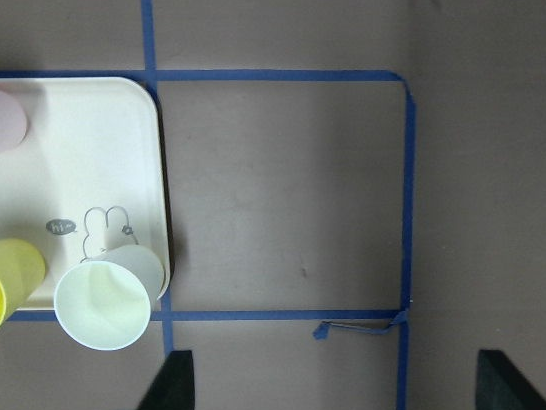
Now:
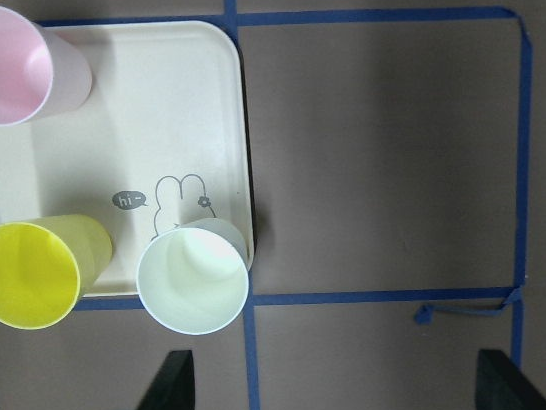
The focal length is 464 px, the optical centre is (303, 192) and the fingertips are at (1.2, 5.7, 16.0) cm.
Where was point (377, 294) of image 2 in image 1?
[281, 313]
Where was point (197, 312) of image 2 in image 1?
[111, 330]
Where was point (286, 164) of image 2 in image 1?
[200, 199]
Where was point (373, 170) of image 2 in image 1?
[276, 207]
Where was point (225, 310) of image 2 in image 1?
[132, 329]
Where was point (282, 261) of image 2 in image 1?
[197, 282]
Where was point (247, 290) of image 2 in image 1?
[151, 312]
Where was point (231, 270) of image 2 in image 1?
[139, 294]
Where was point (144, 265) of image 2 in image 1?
[62, 290]
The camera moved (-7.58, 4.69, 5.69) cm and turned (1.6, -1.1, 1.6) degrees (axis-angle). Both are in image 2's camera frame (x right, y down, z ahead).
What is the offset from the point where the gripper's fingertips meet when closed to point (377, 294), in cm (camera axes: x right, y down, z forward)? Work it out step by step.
In image 1: (281, 313)
Lens distortion: small
With the camera's turn undone = (281, 313) rotated by (-1.6, 1.1, -1.6) degrees = (293, 327)
Disparity in x = 293 - 377 = -84 px
Pixels from centre = 293 - 303 = -10 px
Depth = (focal length · move right - pixels from centre · move ahead) / disparity = (464 · (-7.58) - (-10) · 5.69) / (-84) = (-3517.12 - (-56.9)) / (-84) = -3460.22 / (-84) = 41.2 cm
Right of the camera = (x - centre x) · depth / focal length = (377 - 303) · 41.2 / 464 = 6.6 cm
Down from the camera = (y - centre y) · depth / focal length = (294 - 192) · 41.2 / 464 = 9.1 cm
Offset = (right, down, depth) - fingertips = (6.6, 9.1, 41.2) - (1.2, 5.7, 16.0) = (5.4, 3.4, 25.2) cm
If I closed now, would that point be between the fingertips? no
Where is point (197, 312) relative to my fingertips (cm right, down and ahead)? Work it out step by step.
In image 1: (111, 330)
Lens distortion: small
With the camera's turn undone = (111, 330) rotated by (-1.6, 1.1, -1.6) degrees = (124, 348)
Disparity in x = 124 - 197 = -73 px
Pixels from centre = 124 - 303 = -179 px
Depth = (focal length · move right - pixels from centre · move ahead) / disparity = (464 · (-7.58) - (-179) · 5.69) / (-73) = (-3517.12 - (-1018.51)) / (-73) = -2498.61 / (-73) = 34.2 cm
Right of the camera = (x - centre x) · depth / focal length = (197 - 303) · 34.2 / 464 = -7.8 cm
Down from the camera = (y - centre y) · depth / focal length = (312 - 192) · 34.2 / 464 = 8.8 cm
Offset = (right, down, depth) - fingertips = (-7.8, 8.8, 34.2) - (1.2, 5.7, 16.0) = (-9.0, 3.1, 18.2) cm
If I closed now, would that point be between the fingertips? no
